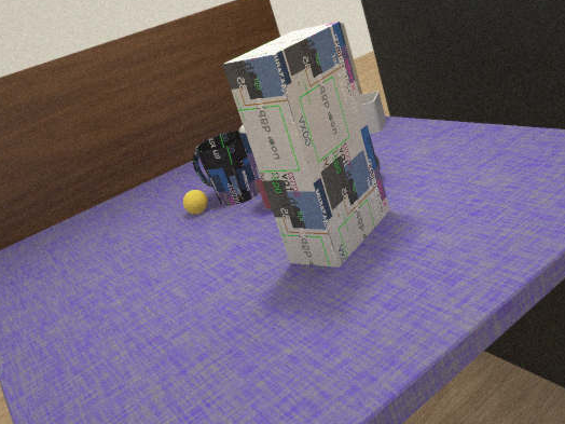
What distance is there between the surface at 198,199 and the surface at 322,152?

About 36 cm

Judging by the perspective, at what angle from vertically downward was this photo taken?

About 68 degrees

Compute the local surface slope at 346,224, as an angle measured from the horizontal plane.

About 90 degrees

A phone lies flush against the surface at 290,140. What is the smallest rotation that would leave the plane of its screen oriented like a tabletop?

About 90 degrees

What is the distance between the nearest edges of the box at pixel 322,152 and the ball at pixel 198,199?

About 26 cm

